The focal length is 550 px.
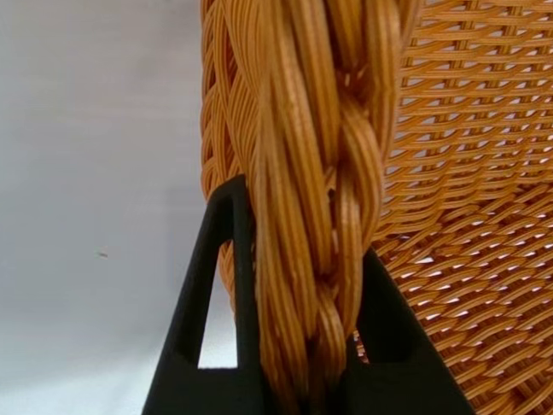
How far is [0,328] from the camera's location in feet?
0.618

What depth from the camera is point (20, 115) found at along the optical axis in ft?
0.533

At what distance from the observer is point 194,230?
22.5 centimetres

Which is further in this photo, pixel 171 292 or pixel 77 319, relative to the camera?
pixel 171 292

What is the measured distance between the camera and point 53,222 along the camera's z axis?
0.606 ft

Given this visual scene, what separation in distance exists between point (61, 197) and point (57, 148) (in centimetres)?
1.8

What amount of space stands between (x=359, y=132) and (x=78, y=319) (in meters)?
0.170

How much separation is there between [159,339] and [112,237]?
0.060 meters

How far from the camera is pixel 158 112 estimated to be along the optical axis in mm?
193

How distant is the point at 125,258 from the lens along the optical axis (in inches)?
8.28

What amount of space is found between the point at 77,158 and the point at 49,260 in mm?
39

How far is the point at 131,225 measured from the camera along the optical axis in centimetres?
20.6

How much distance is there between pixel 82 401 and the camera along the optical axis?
226 mm

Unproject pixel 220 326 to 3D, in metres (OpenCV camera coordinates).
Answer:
(-0.026, 0.055, 0.251)

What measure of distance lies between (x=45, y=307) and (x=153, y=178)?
0.204 feet

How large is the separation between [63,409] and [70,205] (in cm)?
9.4

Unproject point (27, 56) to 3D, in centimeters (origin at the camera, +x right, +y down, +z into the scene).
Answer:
(-7.3, -4.4, 15.7)

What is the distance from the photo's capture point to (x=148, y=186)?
0.666 feet

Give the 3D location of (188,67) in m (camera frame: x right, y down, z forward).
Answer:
(-0.031, -0.049, 0.192)
